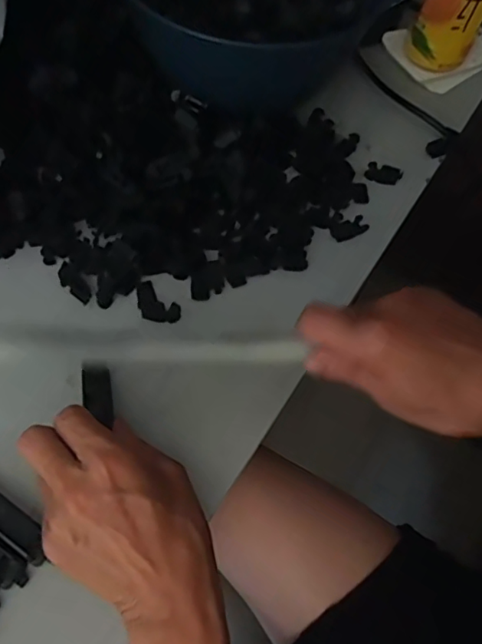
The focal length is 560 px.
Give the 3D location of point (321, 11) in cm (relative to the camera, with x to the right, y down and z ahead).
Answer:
(6.5, -25.1, 46.3)

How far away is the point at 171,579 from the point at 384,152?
0.386 metres

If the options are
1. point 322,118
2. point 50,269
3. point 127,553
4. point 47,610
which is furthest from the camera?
point 322,118

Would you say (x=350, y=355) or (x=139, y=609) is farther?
(x=350, y=355)

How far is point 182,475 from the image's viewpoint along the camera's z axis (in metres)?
0.299

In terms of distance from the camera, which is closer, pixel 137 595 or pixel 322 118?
pixel 137 595

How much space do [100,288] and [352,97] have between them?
295 mm

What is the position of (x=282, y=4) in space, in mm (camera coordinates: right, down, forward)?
(35, -271, 487)

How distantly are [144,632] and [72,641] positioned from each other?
0.053 m

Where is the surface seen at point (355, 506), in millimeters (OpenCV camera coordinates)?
(93, 150, 455)

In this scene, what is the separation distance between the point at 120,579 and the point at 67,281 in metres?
0.204

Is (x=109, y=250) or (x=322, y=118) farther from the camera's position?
(x=322, y=118)

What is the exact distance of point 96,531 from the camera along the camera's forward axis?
10.23 inches

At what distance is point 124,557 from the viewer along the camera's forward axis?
0.866 ft

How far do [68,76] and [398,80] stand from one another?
30.3 centimetres

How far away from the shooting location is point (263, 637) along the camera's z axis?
0.474m

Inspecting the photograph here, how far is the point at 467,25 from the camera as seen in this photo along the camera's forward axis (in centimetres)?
50.9

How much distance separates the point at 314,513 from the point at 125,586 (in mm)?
209

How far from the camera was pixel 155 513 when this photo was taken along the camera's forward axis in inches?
10.52

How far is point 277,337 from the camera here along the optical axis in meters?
0.326

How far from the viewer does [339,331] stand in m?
0.299

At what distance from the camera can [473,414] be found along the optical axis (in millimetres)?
286

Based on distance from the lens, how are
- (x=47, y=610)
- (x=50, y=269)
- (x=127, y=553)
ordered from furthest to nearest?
1. (x=50, y=269)
2. (x=47, y=610)
3. (x=127, y=553)
